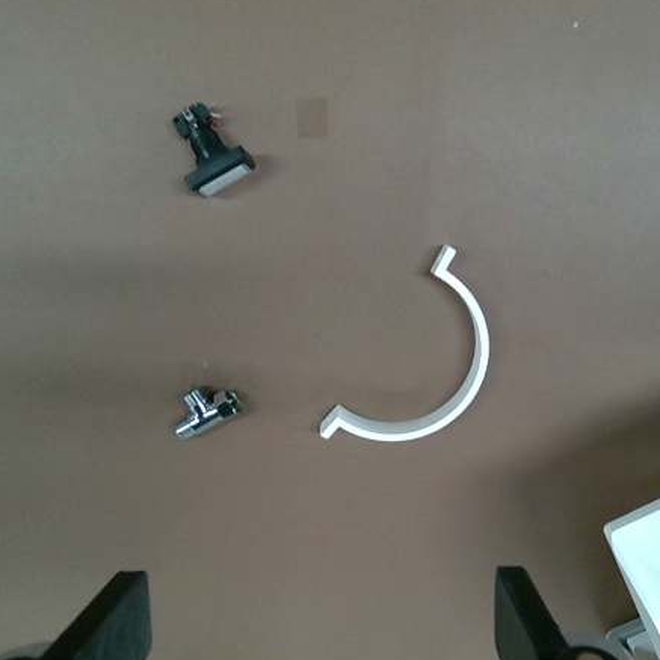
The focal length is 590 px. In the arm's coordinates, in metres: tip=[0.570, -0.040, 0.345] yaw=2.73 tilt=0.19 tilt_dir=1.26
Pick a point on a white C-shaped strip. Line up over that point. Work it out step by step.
White C-shaped strip: at (346, 420)
Going straight down, the gripper lands at: (341, 322)
Gap right in the image ≈ 0.001 m
Gap up in the image ≈ -0.083 m
Image right, in the arm's axes = (cos(yaw), sin(yaw)) = (cos(2.73), sin(2.73)) = (-0.916, 0.400)
Image up, in the arm's axes = (-sin(yaw), cos(yaw)) = (-0.400, -0.916)
Move = gap right × image right + gap up × image up = 0.001 × (-0.916, 0.400) + (-0.083) × (-0.400, -0.916) = (0.032, 0.076) m
New position = tip + move = (0.570, -0.040) + (0.032, 0.076) = (0.602, 0.036) m
Distance to move = √(0.032² + 0.076²) = 0.082 m
Lined up already (within 0.02 m)? 0.082 ≥ 0.02, so no
